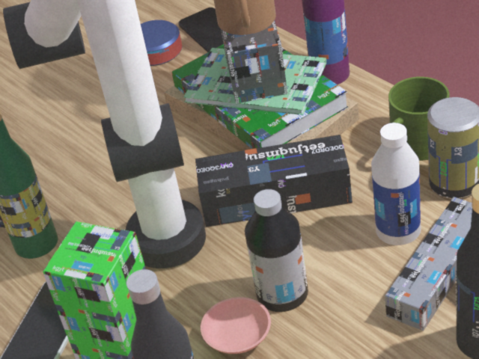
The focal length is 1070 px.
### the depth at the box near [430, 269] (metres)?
1.25

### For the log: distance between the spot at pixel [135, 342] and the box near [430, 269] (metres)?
0.38

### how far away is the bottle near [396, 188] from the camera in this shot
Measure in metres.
1.28

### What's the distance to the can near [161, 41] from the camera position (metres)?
1.68

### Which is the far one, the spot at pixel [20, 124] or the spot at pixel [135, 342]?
spot at pixel [20, 124]

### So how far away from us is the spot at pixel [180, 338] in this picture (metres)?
1.08

